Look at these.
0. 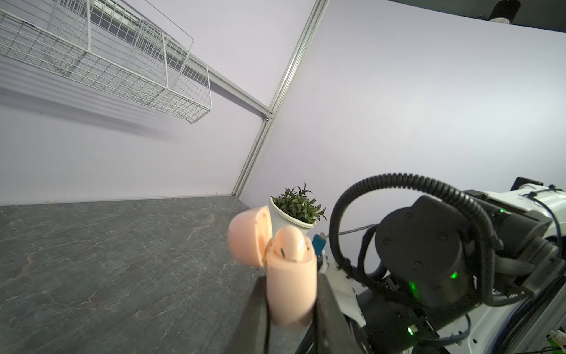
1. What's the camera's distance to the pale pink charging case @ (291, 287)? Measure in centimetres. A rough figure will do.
It's 7 centimetres away.
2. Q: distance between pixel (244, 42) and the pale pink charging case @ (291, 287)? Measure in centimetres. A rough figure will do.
About 72 centimetres apart.
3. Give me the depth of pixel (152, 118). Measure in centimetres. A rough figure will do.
About 53 centimetres.
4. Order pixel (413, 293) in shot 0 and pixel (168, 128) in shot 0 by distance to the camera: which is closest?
pixel (413, 293) in shot 0
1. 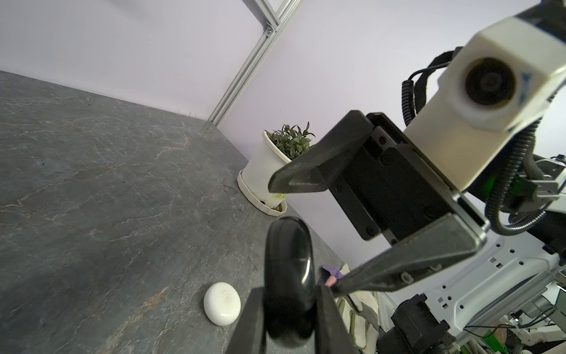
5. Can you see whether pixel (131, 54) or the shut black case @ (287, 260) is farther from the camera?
That's pixel (131, 54).
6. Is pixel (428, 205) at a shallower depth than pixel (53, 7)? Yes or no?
Yes
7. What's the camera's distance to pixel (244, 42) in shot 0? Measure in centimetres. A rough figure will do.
It's roughly 63 centimetres from the lens.
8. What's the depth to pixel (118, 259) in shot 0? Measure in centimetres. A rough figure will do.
It's roughly 37 centimetres from the lens.
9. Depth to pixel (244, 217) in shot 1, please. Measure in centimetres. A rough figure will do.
About 50 centimetres from the camera.
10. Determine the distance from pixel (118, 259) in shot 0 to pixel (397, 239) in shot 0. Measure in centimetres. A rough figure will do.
~46 centimetres
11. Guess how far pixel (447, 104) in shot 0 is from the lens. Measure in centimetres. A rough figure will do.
I'd say 65 centimetres.
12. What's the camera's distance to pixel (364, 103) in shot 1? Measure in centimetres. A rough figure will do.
72 centimetres, roughly.
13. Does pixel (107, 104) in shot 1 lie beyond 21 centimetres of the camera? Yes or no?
Yes
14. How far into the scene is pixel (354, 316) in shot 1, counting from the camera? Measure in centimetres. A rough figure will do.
It's roughly 49 centimetres from the lens.
